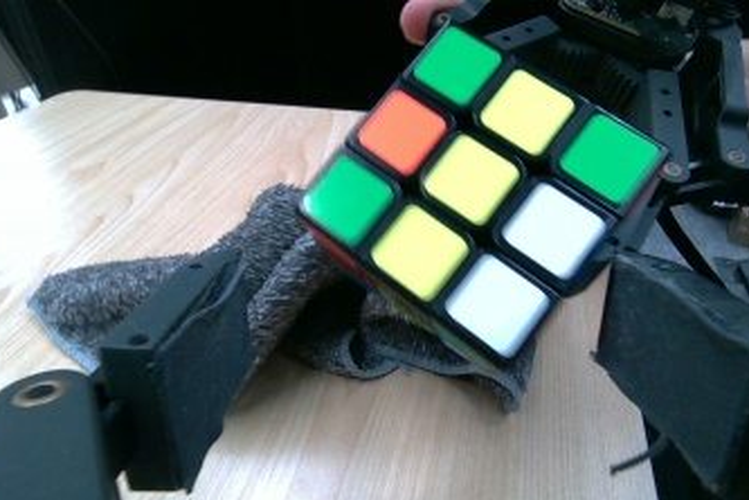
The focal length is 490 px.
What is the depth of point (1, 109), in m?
1.60
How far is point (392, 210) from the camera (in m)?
0.11
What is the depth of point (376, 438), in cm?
20.8
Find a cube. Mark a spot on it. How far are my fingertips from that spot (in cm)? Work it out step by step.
Where the fingertips would meet: pixel (418, 279), depth ≈ 11.2 cm
Cube: pixel (477, 192), depth ≈ 11.4 cm
Forward = object depth − fingertip depth = 11.4 − 11.2 = 0.2 cm
Right of the fingertips ≈ 1.4 cm
Down from the fingertips ≈ -2.0 cm
Straight-line distance = √(forward² + right² + down²) = √(0.2² + 1.4² + (-2.0)²) = 2.4 cm
